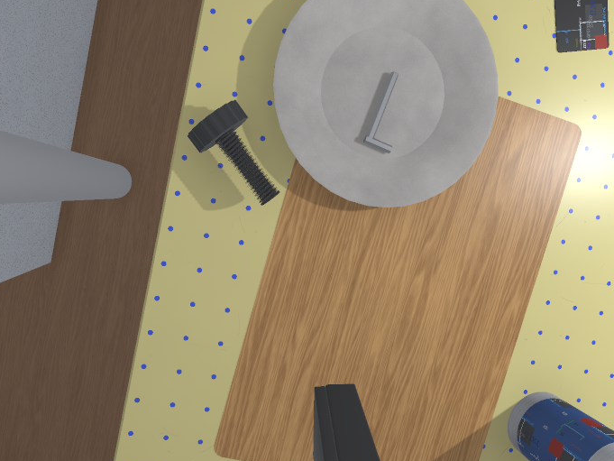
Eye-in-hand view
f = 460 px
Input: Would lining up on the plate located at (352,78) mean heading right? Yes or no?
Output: yes
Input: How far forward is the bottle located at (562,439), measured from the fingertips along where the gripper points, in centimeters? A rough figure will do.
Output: around 23 centimeters
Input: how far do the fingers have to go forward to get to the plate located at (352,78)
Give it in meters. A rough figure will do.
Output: around 0.35 meters
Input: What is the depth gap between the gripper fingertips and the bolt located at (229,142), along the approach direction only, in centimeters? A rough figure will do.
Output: around 30 centimeters
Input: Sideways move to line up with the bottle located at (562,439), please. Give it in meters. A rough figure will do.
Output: 0.27 meters right
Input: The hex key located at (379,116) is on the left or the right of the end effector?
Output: right
